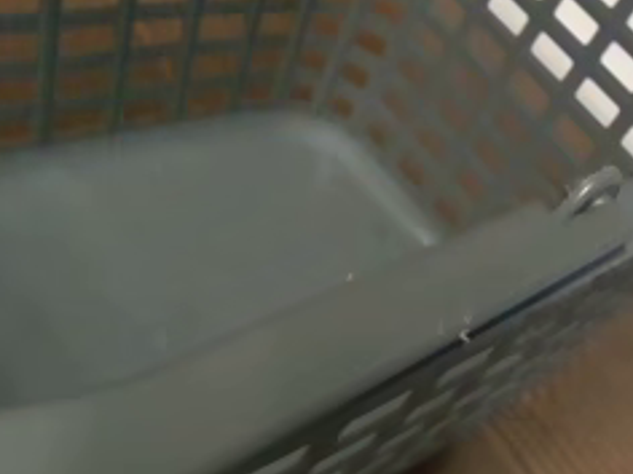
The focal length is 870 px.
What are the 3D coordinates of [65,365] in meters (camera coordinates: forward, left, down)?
(0.400, 0.104, 0.056)

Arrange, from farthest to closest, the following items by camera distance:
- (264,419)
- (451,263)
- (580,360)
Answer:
1. (580,360)
2. (451,263)
3. (264,419)

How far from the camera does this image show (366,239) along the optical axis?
50.6cm

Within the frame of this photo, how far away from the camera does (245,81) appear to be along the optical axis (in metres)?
0.518

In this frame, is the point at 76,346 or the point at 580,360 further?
the point at 580,360

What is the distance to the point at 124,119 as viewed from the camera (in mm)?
488

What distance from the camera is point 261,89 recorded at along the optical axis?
1.731 feet

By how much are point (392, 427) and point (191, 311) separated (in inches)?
7.69

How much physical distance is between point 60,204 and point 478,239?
0.340m

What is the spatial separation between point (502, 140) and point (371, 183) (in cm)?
9.6

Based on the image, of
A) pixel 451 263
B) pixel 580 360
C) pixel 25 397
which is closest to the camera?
pixel 451 263

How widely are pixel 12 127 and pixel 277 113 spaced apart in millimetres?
147

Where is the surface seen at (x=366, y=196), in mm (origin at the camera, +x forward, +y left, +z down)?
(529, -31, -24)

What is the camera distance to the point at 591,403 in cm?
51.8

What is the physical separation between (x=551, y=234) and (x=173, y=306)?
11.92 inches

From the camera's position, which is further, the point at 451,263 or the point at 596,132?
the point at 596,132

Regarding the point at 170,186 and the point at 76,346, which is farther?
the point at 170,186

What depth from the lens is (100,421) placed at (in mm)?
119

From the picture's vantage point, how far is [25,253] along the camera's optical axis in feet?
1.425

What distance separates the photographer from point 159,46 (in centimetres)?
46.7

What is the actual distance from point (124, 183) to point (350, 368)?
36.3 centimetres

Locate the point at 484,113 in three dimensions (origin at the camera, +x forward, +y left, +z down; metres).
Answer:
(0.471, -0.091, -0.067)

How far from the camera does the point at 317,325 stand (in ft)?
0.444
